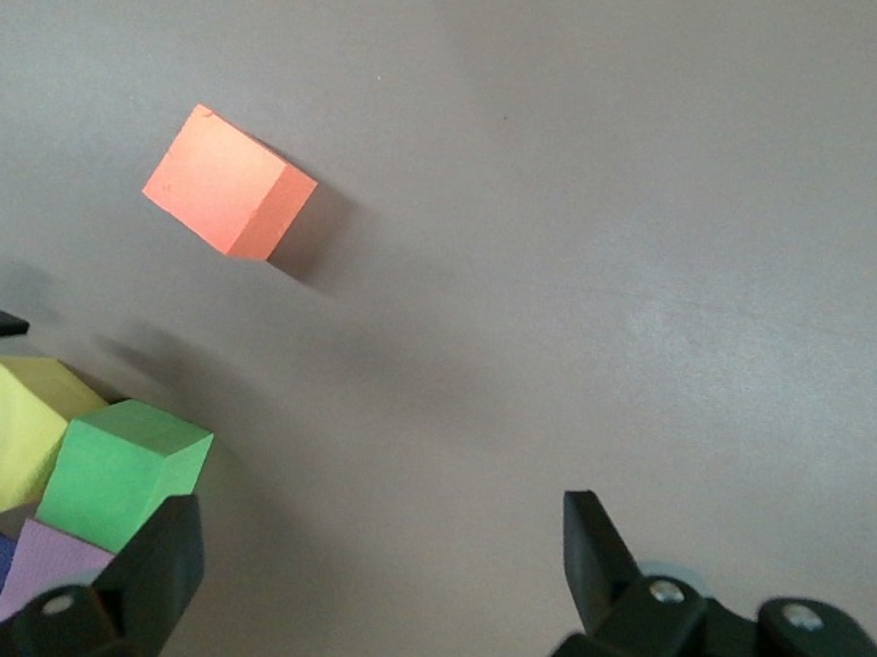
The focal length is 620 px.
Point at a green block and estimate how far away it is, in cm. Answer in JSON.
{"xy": [128, 454], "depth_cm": 33.0}
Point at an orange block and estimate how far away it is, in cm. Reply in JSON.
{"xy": [237, 194], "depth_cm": 32.5}
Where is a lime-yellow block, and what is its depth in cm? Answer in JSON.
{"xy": [0, 430], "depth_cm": 34.1}
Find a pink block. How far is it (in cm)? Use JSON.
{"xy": [50, 557], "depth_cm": 33.2}
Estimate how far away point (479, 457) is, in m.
0.36
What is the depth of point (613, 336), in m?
0.36
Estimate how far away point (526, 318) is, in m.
0.36
